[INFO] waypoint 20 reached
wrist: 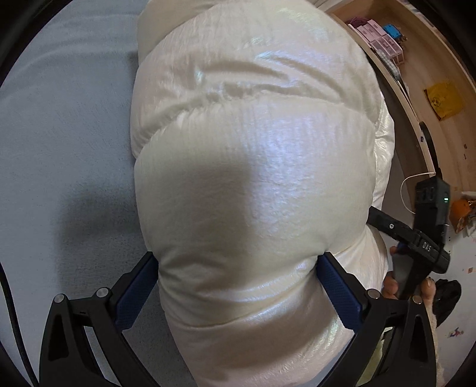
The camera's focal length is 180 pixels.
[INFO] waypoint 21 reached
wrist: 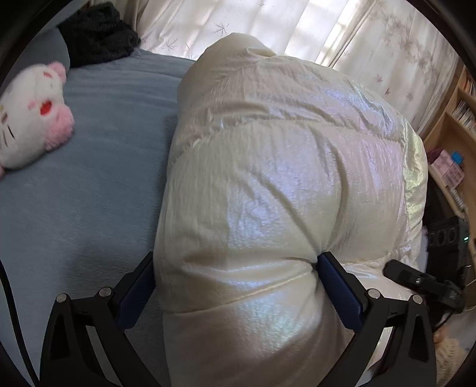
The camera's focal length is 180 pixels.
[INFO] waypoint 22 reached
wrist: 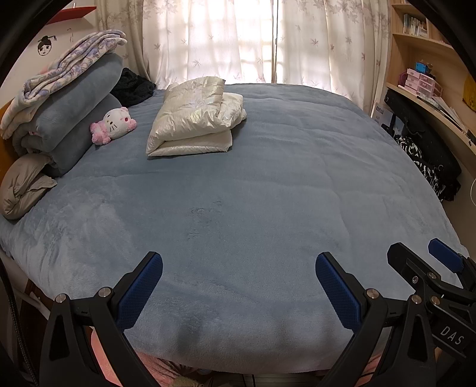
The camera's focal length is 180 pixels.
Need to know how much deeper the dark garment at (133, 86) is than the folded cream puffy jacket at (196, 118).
547 mm.

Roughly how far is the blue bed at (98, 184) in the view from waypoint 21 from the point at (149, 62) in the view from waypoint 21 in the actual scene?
642 mm.

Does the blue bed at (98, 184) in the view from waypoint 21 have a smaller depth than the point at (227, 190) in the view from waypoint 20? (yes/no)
No.

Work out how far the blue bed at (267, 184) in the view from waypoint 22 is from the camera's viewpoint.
439 mm.

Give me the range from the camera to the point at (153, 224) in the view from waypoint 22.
360 mm.

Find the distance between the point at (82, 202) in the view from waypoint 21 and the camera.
157 mm.

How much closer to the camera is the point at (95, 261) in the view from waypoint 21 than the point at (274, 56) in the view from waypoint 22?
839 mm.

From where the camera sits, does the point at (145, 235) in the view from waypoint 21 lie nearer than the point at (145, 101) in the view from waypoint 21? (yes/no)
Yes.

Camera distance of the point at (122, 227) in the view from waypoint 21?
165 mm.

